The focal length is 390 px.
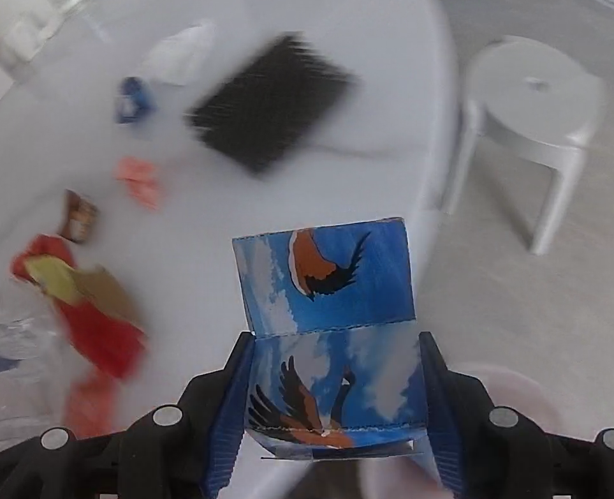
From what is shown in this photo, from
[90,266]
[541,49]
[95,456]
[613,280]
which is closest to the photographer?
[95,456]

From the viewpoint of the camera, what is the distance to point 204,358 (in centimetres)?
27.8

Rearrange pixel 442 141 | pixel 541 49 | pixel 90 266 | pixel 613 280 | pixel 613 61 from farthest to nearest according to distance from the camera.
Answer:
pixel 613 61
pixel 613 280
pixel 541 49
pixel 90 266
pixel 442 141

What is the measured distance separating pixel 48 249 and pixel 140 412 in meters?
0.207

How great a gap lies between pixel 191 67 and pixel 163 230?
198mm

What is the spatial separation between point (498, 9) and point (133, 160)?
5.324ft

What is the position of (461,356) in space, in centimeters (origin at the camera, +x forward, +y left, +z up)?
(90.7, -38.5, -27.0)

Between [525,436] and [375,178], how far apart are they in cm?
24.1

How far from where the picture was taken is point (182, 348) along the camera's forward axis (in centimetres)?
28.6

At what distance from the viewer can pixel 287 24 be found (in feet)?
1.273

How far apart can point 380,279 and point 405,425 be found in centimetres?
4.1

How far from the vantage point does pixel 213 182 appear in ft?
1.089

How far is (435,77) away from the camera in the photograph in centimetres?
30.4

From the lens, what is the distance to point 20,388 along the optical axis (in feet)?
1.083

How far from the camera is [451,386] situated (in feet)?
0.282

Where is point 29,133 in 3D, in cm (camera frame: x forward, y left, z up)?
(50.9, 46.0, 18.8)

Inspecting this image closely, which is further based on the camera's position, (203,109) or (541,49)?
(541,49)

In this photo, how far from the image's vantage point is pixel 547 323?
863mm

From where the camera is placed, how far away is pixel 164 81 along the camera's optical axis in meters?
0.406

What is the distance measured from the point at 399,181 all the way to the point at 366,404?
0.209 metres

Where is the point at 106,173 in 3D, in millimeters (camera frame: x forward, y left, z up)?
(388, 222, 82)

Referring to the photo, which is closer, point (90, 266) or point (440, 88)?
point (440, 88)

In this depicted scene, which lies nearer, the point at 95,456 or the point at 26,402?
the point at 95,456
